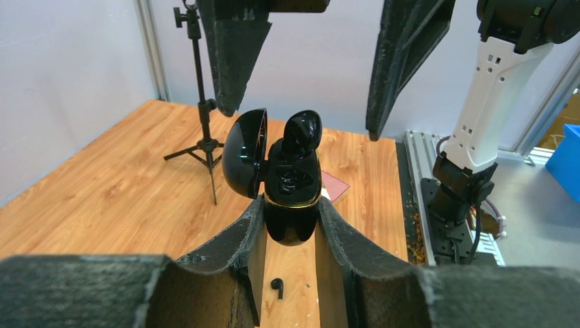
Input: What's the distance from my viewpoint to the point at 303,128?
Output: 0.126 meters.
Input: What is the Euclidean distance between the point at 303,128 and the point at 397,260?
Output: 0.067 meters.
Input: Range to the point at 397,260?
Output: 0.078 meters.
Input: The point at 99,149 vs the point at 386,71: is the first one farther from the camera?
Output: Yes.
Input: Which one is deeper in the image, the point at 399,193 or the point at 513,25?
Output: The point at 399,193.
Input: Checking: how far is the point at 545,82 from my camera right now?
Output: 0.664 meters.
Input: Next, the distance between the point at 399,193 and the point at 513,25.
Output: 0.364 meters.
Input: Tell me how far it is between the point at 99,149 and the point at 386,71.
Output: 0.722 meters.
